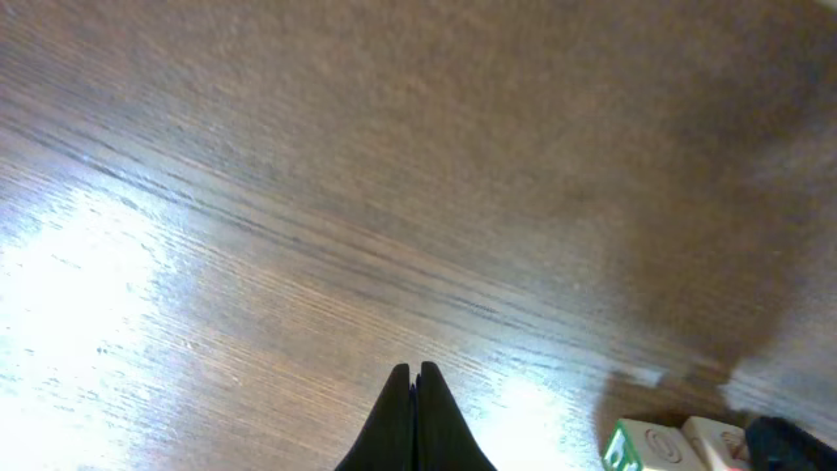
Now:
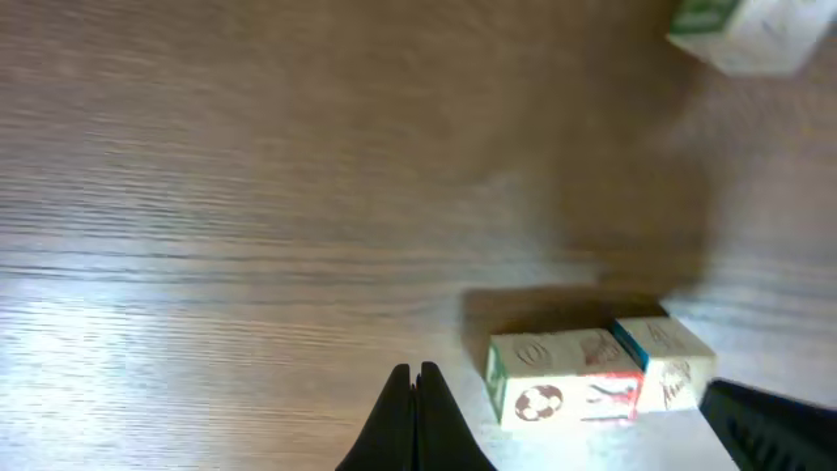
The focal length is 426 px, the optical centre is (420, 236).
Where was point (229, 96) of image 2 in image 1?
[477, 135]
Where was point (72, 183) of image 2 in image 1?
[311, 163]
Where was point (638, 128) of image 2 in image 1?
[813, 273]
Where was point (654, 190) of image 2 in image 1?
[803, 330]
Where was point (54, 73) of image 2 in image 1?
[344, 73]
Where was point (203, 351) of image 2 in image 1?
[347, 337]
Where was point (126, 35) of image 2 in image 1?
[417, 61]
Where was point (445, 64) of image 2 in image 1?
[669, 167]
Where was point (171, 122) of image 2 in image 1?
[419, 140]
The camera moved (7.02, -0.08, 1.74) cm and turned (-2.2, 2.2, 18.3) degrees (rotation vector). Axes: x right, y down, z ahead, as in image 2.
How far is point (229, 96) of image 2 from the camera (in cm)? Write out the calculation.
Same point in image 1: (477, 135)
Lens distortion: small
With the camera's turn undone = (477, 135) rotated by (2.2, -2.2, -18.3) degrees = (424, 108)
Shift in x = 424 - 229 = 195 px
Pixels from centre = 424 - 420 = 4 px
Depth = (focal length * move right - pixels from centre * move ahead) / shift = (426 * 7.02 - 4 * 1.74) / 195 = (2990.52 - 6.96) / 195 = 2983.56 / 195 = 15.3 cm
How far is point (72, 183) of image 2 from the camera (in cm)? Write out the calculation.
Same point in image 1: (311, 163)
Lens distortion: small
With the camera's turn undone = (311, 163) rotated by (2.2, -2.2, -18.3) degrees = (273, 187)
Shift in x = 273 - 72 = 201 px
Pixels from centre = 273 - 420 = -147 px
Depth = (focal length * move right - pixels from centre * move ahead) / shift = (426 * 7.02 - (-147) * 1.74) / 201 = (2990.52 - (-255.78)) / 201 = 3246.3 / 201 = 16.2 cm
